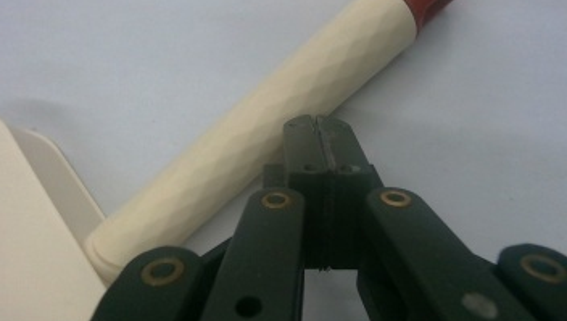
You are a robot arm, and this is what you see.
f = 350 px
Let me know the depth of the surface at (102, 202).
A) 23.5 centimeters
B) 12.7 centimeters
B
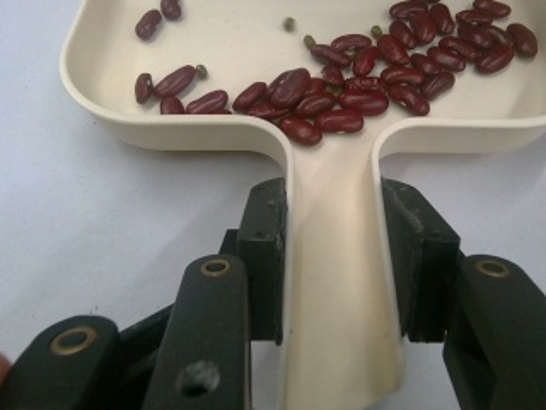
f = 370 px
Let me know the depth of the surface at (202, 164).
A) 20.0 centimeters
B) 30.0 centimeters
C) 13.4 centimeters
C
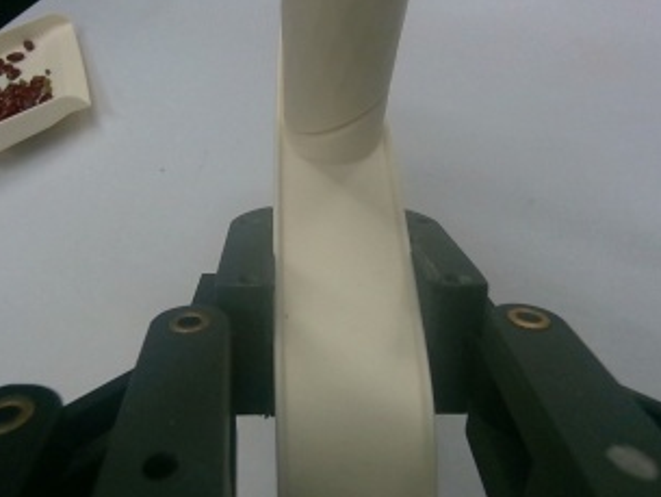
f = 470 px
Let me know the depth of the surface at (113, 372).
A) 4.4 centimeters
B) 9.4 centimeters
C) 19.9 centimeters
C
